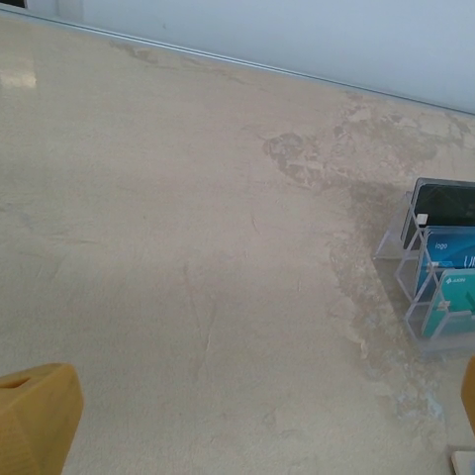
If the wrist turned the camera toward the blue card seen at (453, 246), would it be turning left or right?
right
If a vertical line through the gripper splits the frame and I delete the piece holding the teal card seen at (473, 294), is it the right or left piece that gets deleted?
right
If a curtain were drawn across the photo starting from the right edge, would the blue card seen at (453, 246) be hidden before the centre is?
yes
